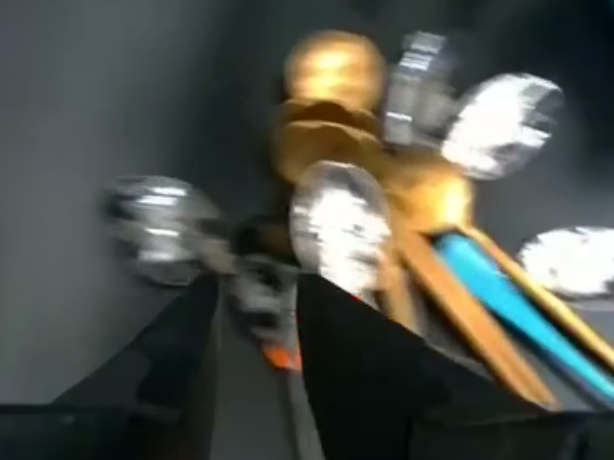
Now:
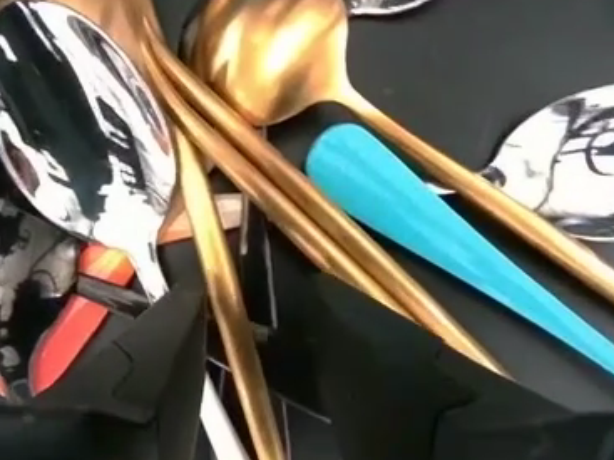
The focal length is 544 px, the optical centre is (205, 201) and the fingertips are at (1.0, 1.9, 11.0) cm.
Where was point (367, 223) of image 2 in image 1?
[473, 294]
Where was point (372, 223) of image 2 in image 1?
[475, 294]
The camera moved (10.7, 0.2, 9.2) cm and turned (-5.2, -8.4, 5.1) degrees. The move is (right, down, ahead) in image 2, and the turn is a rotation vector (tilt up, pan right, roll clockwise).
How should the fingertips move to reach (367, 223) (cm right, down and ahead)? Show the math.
Same point in image 1: (473, 294)
Lens distortion: small
Without the rotation = (473, 294) rotated by (5.2, 8.4, -5.1) degrees = (583, 220)
Shift in x = 583 - 367 = 216 px
Pixels from centre = 583 - 205 = 378 px
Depth = (focal length * move right - pixels from centre * move ahead) / shift = (544 * 10.7 - 378 * 9.2) / 216 = (5820.8 - 3477.6) / 216 = 2343.2 / 216 = 10.8 cm
Right of the camera = (x - centre x) * depth / focal length = (367 - 205) * 10.8 / 544 = 3.2 cm
Down from the camera = (y - centre y) * depth / focal length = (223 - 201) * 10.8 / 544 = 0.4 cm
Offset = (right, down, depth) - fingertips = (3.2, 0.4, 10.8) - (1.0, 1.9, 11.0) = (2.2, -1.5, -0.2) cm
Between the fingers? maybe
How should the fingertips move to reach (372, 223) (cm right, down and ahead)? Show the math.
Same point in image 1: (475, 294)
Lens distortion: small
Without the rotation = (475, 294) rotated by (5.2, 8.4, -5.1) degrees = (585, 220)
Shift in x = 585 - 372 = 213 px
Pixels from centre = 585 - 205 = 380 px
Depth = (focal length * move right - pixels from centre * move ahead) / shift = (544 * 10.7 - 380 * 9.2) / 213 = (5820.8 - 3496) / 213 = 2324.8 / 213 = 10.9 cm
Right of the camera = (x - centre x) * depth / focal length = (372 - 205) * 10.9 / 544 = 3.3 cm
Down from the camera = (y - centre y) * depth / focal length = (223 - 201) * 10.9 / 544 = 0.4 cm
Offset = (right, down, depth) - fingertips = (3.3, 0.4, 10.9) - (1.0, 1.9, 11.0) = (2.3, -1.5, -0.1) cm
Between the fingers? maybe
